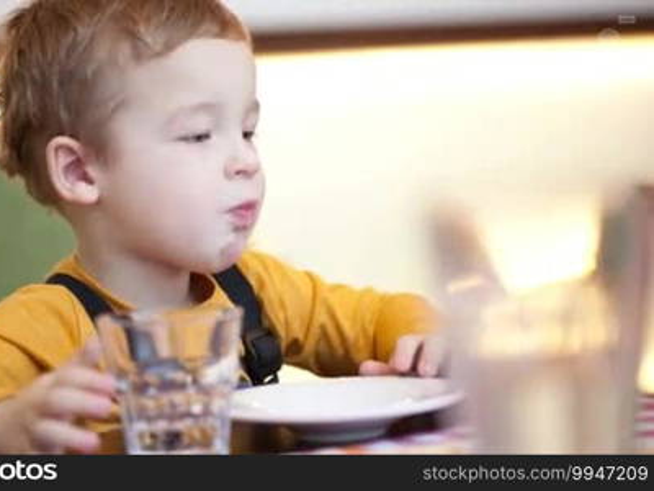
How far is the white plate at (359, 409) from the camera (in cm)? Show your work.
Edge pixels: (230, 411), (460, 399)
Physical span ≈ 14.2 cm
Span in the image = sqrt((460 - 230)^2 + (411 - 399)^2) = 230 px
Focal length ≈ 3240 px
Distance = focal length * physical span / span in the image = 3240 * 14.2 / 230 = 200.0 cm
